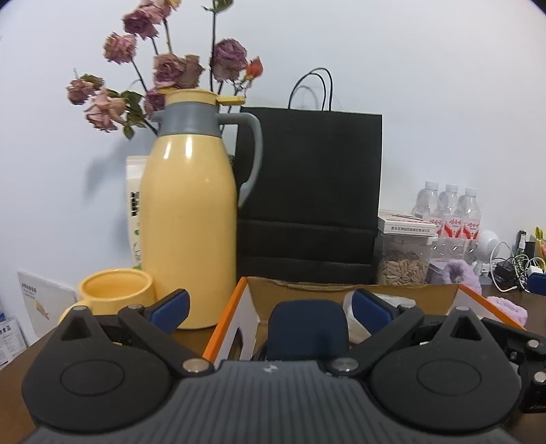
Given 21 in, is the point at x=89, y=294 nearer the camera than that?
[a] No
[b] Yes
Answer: [b] Yes
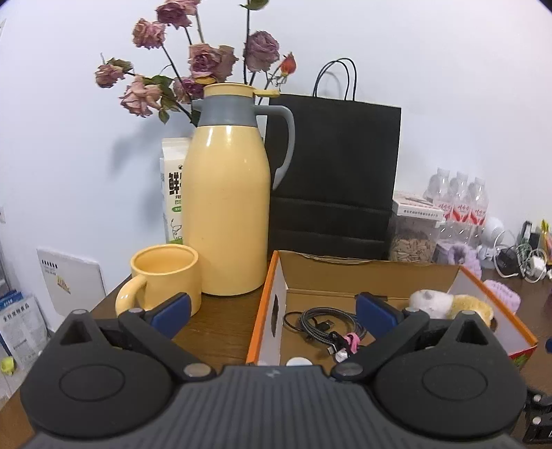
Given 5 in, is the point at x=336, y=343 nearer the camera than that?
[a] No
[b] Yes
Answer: [a] No
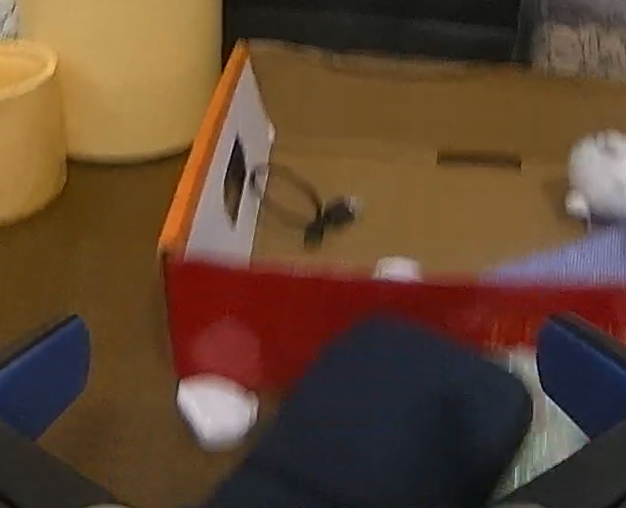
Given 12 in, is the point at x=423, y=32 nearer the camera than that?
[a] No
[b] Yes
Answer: [a] No
